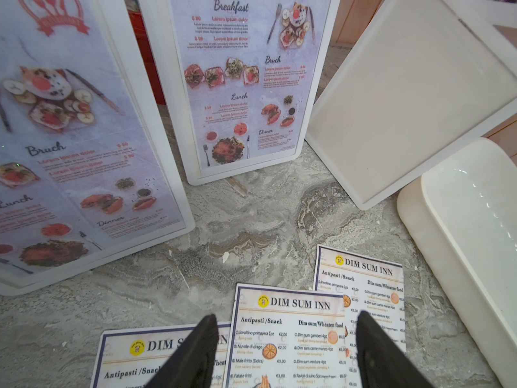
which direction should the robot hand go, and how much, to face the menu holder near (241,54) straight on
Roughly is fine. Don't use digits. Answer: Left by forty millimetres, up by one hundred eight millimetres
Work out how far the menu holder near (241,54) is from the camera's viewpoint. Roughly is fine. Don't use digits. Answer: One hundred ninety-four millimetres
